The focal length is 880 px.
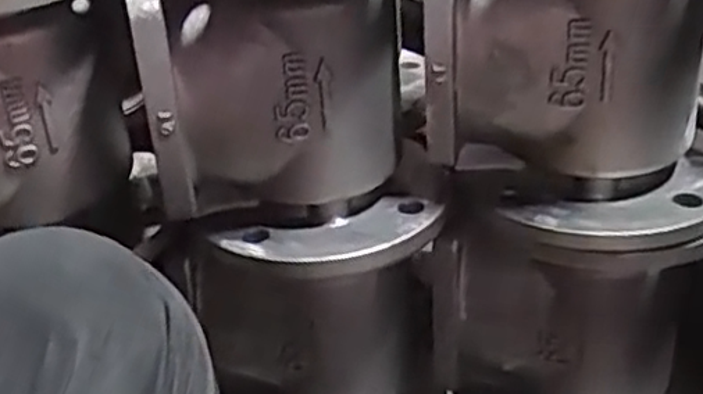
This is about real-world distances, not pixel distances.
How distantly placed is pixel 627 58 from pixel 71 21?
1.052 feet

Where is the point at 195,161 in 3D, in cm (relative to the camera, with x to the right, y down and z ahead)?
(-9.1, -2.1, 50.8)

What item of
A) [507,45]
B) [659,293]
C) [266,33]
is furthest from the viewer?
[659,293]

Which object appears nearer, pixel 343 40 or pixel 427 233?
pixel 343 40

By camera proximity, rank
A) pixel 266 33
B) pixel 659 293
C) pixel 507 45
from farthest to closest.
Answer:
pixel 659 293
pixel 507 45
pixel 266 33

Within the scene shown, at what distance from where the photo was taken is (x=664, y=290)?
0.59 m

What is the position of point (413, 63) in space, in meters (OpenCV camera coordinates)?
(0.052, -0.115, 0.767)

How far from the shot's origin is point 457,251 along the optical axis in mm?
598

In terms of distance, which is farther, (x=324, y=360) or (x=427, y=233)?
(x=324, y=360)

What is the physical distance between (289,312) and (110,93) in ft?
0.62

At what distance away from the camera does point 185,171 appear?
0.49 meters

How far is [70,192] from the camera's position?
0.54m

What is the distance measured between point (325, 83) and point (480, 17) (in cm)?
10.1

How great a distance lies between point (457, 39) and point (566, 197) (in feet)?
0.41

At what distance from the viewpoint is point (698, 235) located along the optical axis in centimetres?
54.9

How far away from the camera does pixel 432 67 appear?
50.8 centimetres

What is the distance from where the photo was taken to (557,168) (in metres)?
0.55

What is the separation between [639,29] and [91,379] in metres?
0.35

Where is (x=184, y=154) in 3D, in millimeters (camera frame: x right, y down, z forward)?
(-94, -24, 487)

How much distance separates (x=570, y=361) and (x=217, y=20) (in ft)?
1.10

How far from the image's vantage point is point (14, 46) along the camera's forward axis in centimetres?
47.7

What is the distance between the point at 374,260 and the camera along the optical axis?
1.770 feet
